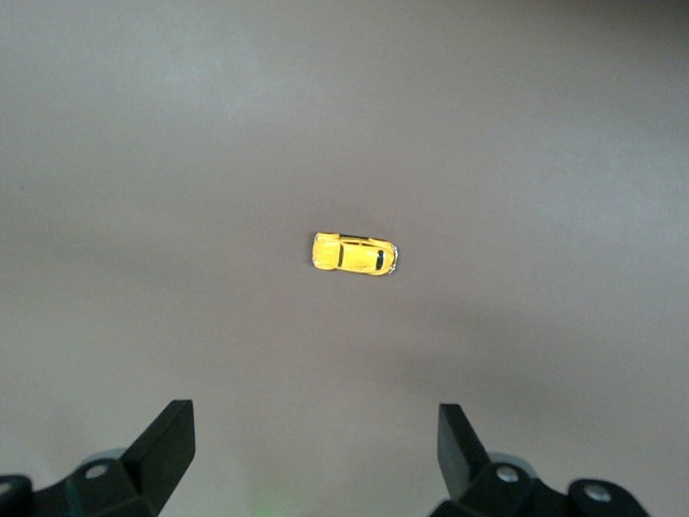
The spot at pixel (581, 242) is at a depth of 54.1 cm.
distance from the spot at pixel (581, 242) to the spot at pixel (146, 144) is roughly 58.0 cm
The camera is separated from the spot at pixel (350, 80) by 51.1 cm.
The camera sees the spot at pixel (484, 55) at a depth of 49.9 cm.
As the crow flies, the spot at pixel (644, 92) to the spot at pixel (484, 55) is 19.9 cm.
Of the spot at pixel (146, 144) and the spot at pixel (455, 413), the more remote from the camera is the spot at pixel (146, 144).
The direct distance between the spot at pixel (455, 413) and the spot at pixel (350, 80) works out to 46.3 cm.
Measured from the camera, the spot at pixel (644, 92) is 50.0 cm away.
